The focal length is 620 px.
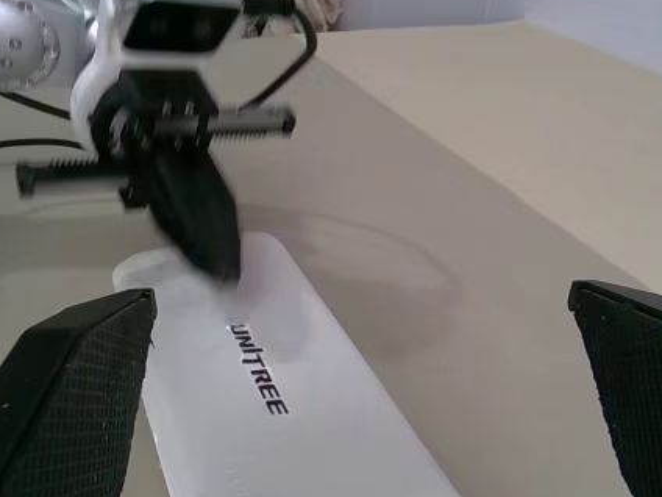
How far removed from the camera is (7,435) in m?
0.060

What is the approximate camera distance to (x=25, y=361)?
0.070m

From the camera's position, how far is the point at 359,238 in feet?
1.228

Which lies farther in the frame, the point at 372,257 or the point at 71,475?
the point at 372,257

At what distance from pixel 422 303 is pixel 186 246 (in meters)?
0.140

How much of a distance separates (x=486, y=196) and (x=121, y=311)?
0.376 metres

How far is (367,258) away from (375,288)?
29mm

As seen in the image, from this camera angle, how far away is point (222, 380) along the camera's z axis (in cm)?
24.6

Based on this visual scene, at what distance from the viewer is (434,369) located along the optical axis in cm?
27.9

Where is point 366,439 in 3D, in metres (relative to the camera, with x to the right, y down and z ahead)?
(0.013, 0.071, 0.226)

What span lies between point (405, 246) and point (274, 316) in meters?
0.120

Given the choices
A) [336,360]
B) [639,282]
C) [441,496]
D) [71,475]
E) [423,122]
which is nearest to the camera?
[71,475]

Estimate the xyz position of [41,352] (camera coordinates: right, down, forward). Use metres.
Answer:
(-0.034, 0.012, 0.071)

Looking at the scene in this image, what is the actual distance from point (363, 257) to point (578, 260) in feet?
0.420

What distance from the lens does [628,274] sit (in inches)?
14.04

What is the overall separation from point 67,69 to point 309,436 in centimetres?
22.6

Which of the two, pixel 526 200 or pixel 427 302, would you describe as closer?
pixel 427 302

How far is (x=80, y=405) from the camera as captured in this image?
71 mm

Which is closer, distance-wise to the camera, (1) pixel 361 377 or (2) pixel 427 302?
(1) pixel 361 377

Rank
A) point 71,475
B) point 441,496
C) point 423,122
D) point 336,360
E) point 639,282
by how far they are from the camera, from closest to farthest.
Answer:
point 71,475 < point 441,496 < point 336,360 < point 639,282 < point 423,122

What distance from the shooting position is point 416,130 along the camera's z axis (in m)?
0.534

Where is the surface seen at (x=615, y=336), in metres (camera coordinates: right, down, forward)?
(0.042, 0.013, 0.090)

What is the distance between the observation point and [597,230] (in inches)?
15.68
